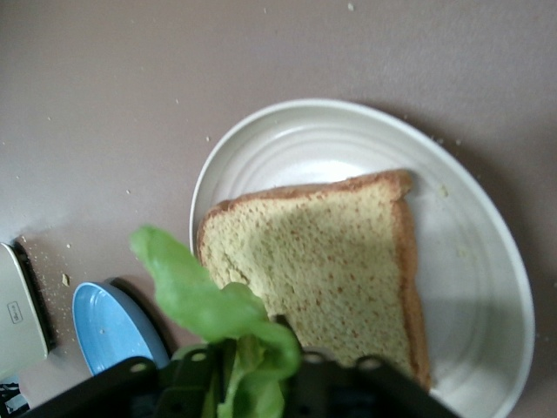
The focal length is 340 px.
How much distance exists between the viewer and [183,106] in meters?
0.250

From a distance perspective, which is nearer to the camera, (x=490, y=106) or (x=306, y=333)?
(x=490, y=106)

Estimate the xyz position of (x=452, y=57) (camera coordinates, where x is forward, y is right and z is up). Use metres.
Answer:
(0.141, 0.072, 0.064)

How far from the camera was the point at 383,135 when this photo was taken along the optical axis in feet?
0.482

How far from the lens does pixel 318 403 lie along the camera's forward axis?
0.089 metres

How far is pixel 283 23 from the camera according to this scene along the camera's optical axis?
185 millimetres

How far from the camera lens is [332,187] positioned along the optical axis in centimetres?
16.6

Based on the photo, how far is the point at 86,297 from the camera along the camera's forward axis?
416 mm

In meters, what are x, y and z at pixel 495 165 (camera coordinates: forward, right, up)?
(0.140, 0.090, 0.019)

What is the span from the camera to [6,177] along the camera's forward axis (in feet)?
1.850

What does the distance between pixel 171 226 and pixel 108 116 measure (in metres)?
0.125

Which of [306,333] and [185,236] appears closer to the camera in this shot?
[306,333]

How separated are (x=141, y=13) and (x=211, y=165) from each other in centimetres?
14.4

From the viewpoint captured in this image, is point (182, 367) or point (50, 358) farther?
point (50, 358)

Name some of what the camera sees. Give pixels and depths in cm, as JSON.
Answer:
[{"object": "round beige plate", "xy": [487, 262], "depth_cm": 14.0}]

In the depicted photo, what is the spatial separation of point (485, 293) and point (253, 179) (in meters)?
0.134

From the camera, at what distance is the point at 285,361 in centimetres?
12.1

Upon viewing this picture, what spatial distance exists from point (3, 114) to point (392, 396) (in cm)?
63.5
